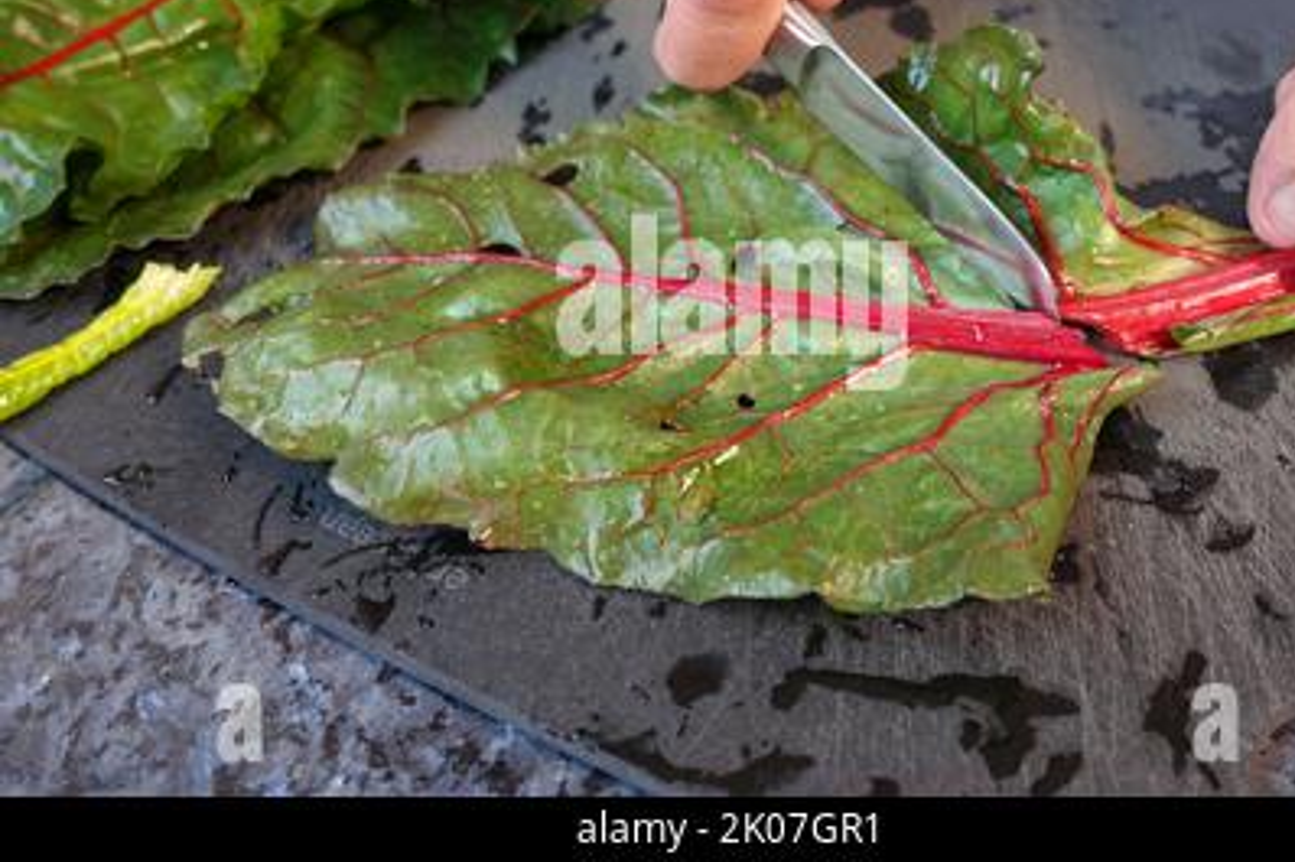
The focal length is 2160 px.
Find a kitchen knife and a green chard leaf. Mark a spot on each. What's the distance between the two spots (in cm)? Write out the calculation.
Kitchen knife: pixel (893, 144), depth: about 47.8 cm
Green chard leaf: pixel (701, 385), depth: about 46.6 cm
Offset in the image plane: about 6.8 cm
Depth offset = 47.8 - 46.6 = 1.2 cm
Straight-line distance = sqrt(offset in the image plane^2 + depth offset^2) = sqrt(6.8^2 + 1.2^2) = 6.9 cm
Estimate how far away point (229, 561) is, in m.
0.446
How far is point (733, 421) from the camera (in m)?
0.456
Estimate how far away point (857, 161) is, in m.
0.496
